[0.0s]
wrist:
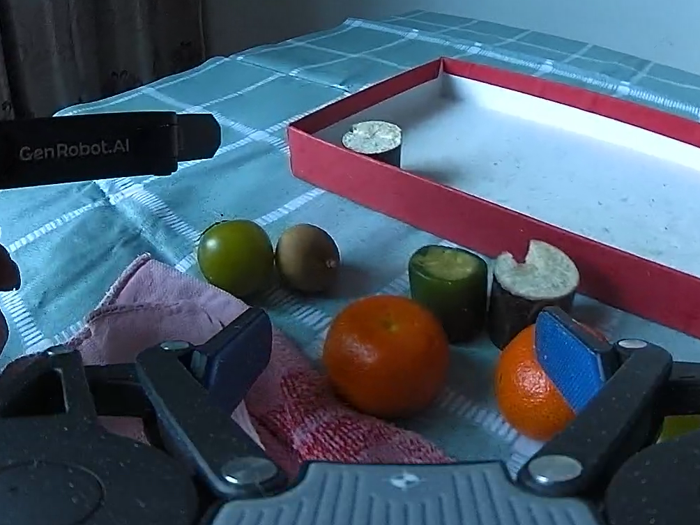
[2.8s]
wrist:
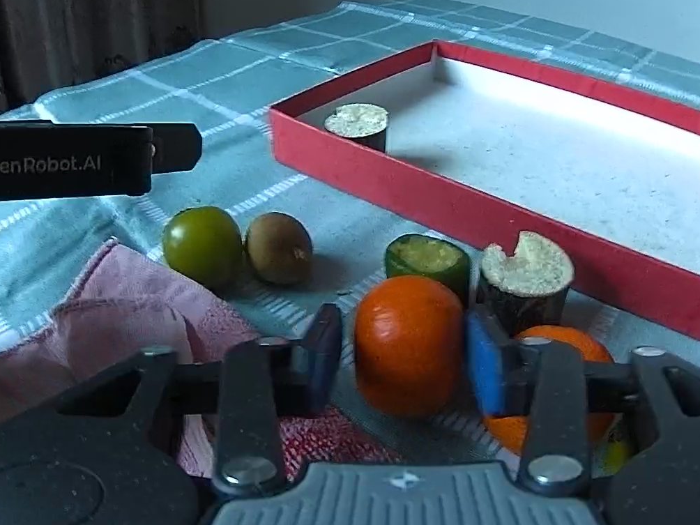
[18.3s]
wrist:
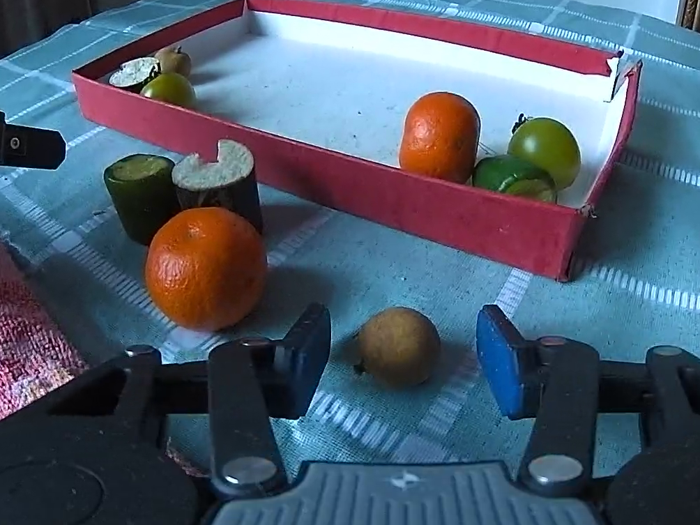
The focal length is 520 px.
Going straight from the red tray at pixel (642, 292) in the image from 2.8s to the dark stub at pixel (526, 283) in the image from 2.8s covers 5.9 cm.
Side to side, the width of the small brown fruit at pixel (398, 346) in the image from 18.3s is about 2.6 cm.
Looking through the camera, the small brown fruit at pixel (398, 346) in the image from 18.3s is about 14.7 cm away.
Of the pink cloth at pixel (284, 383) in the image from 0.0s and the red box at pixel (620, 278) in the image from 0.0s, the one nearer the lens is the pink cloth.
